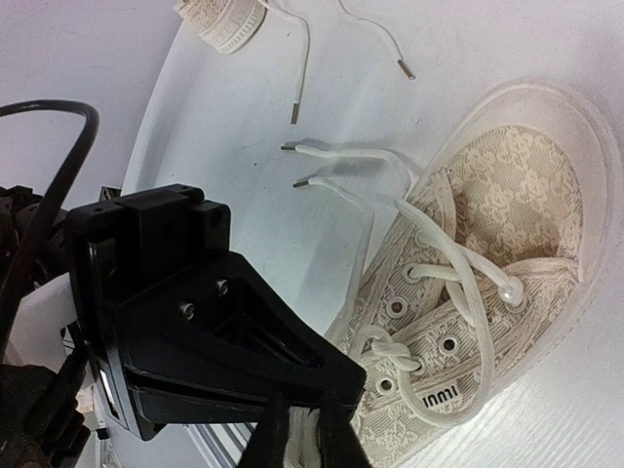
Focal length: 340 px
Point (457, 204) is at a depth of 5.4 inches.
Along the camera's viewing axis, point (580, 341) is 4.7 inches out.
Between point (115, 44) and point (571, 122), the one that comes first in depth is point (571, 122).
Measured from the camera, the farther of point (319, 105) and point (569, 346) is point (319, 105).
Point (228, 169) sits 12.7 inches from the camera.
